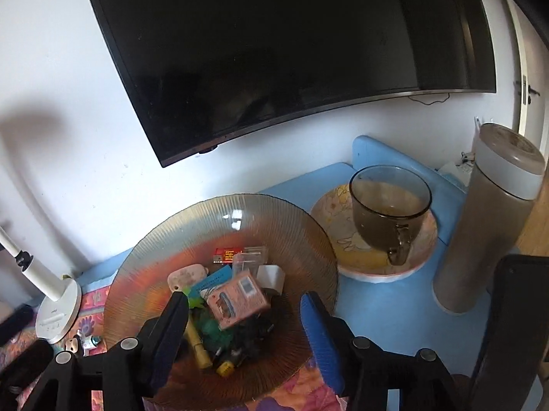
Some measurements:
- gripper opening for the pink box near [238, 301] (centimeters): 6
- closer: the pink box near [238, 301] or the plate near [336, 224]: pink box
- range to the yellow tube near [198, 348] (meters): 0.22
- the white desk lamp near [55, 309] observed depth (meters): 0.36
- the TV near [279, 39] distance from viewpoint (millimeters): 213
